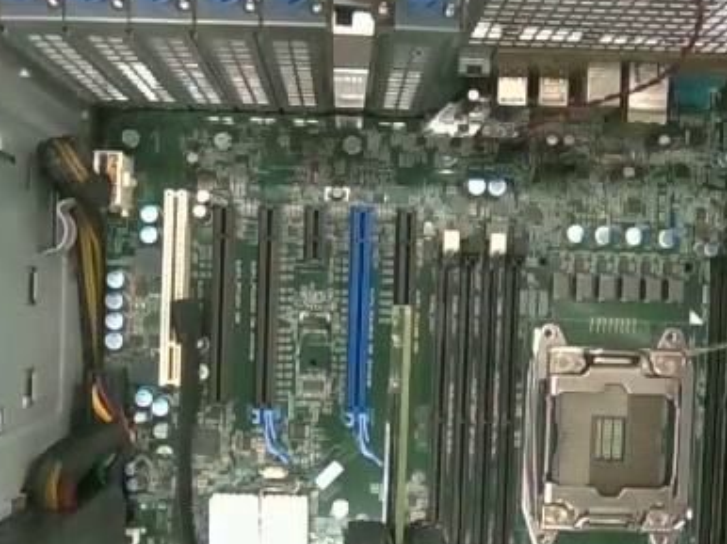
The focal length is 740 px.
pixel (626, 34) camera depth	28.8 cm
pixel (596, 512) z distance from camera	33.2 cm
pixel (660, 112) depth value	31.3 cm
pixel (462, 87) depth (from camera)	33.8 cm
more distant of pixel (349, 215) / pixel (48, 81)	Pixel (349, 215)
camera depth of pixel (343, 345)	33.5 cm
